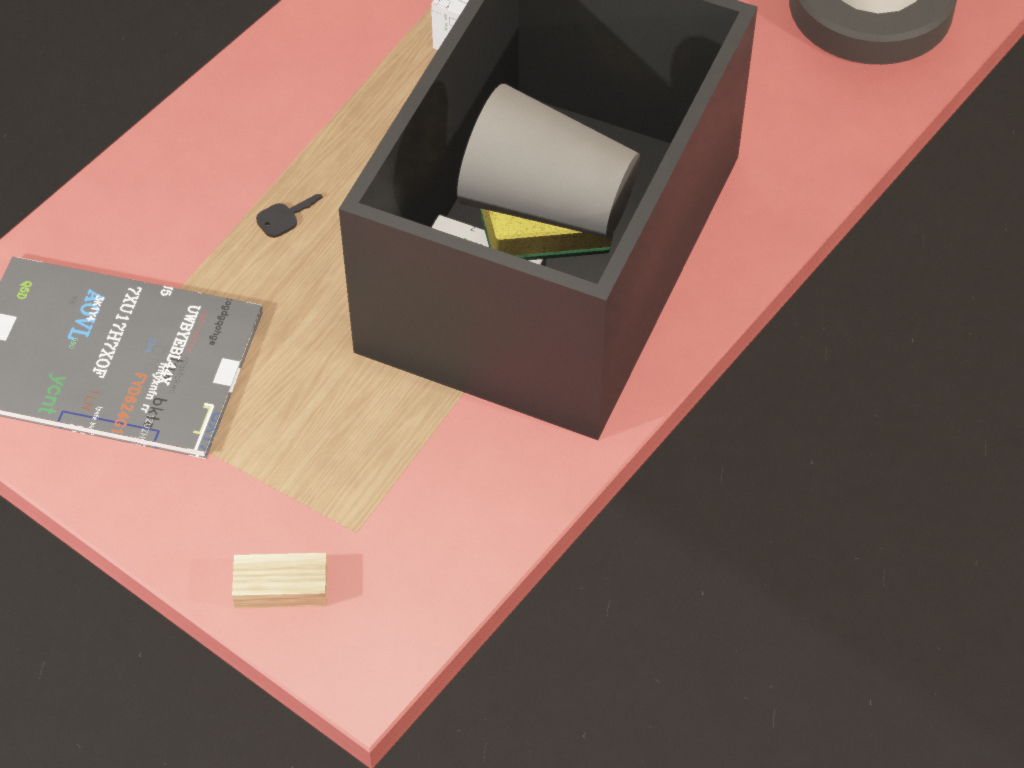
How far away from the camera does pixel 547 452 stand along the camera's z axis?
5.163ft

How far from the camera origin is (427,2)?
1.839m

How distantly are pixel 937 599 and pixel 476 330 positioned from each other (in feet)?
2.987

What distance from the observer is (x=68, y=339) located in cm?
162.1

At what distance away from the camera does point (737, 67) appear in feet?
5.261

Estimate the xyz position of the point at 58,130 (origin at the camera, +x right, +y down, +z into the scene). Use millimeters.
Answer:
(-559, -312, 2644)

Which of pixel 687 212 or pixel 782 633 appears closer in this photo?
pixel 687 212

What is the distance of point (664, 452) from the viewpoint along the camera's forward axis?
237.0 centimetres

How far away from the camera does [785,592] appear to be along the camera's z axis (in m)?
2.268

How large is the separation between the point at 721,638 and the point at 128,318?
85.2 cm

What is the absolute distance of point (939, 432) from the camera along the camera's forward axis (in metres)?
2.385

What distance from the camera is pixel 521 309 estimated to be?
148.9 cm

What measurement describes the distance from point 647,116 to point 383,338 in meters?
0.305

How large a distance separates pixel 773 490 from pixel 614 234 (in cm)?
72.4

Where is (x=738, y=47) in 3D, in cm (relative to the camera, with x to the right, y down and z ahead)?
(16.7, -24.8, 158.1)

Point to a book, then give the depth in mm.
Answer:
(119, 355), 1612 mm

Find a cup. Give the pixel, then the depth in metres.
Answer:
(545, 167), 1.495 metres

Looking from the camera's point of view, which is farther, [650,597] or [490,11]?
[650,597]
